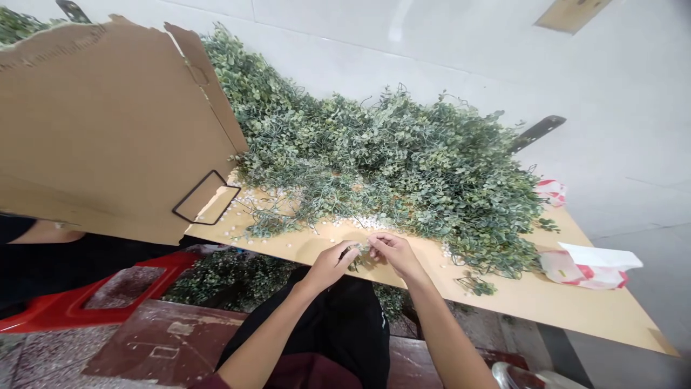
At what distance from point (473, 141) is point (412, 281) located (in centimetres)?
50.0

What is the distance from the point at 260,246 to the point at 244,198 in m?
0.177

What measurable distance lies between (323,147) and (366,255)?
43.0 cm

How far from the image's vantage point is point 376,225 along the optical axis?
46.4cm

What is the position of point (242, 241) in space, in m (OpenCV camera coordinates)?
(-0.216, 0.140, 0.386)

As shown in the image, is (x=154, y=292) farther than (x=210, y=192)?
Yes

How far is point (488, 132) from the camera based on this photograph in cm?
47.0

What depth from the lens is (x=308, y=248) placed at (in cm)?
39.8

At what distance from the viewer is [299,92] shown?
54.9cm

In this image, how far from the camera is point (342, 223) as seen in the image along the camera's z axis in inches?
17.91

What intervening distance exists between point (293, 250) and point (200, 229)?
0.756ft

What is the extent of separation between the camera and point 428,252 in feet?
1.465

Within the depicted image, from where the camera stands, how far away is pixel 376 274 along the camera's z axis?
38.6 cm

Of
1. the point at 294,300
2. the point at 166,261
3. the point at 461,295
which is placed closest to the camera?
the point at 294,300

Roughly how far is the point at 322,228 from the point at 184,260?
1047 mm

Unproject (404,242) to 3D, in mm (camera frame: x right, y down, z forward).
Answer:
(143, 135, 368)

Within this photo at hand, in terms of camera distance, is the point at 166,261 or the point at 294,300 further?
the point at 166,261

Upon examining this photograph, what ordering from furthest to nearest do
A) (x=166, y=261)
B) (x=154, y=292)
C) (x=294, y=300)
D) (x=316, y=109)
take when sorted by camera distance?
1. (x=166, y=261)
2. (x=154, y=292)
3. (x=316, y=109)
4. (x=294, y=300)

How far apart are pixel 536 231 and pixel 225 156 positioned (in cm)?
101.6

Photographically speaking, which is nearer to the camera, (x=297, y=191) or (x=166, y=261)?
(x=297, y=191)

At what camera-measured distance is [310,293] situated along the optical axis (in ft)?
1.008

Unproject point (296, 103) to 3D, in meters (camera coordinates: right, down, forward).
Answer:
(-0.132, -0.384, 0.545)

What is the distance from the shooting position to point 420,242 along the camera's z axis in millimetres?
464
